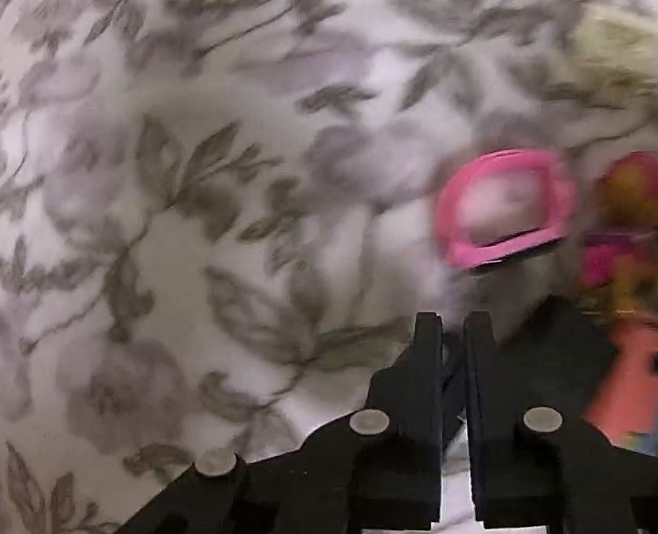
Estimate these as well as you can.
Prompt: distance from camera to point (474, 103) in inches? Number only.
Response: 8.9

Prompt: i need the depth for point (424, 122)
I need it in inches. Number only.
Response: 9.0

Prompt: Depth of point (550, 193) from the viewer in inches? Number only.
Response: 8.0

Prompt: How far is point (162, 174) from where the picture was taken in inches? Number only.
Response: 9.2

Prompt: What's the distance between point (162, 174) and point (474, 103) in inches? Number only.
Response: 6.4

Prompt: What's the distance from my viewpoint to point (284, 335) in inches? Number only.
Response: 8.3

Prompt: Tell me how far into the scene point (299, 391) sits, measured from the camera. I need it in inches. Number only.
Response: 8.1

Prompt: What's the range from the camera to point (382, 183) in inches? Number only.
Response: 8.8

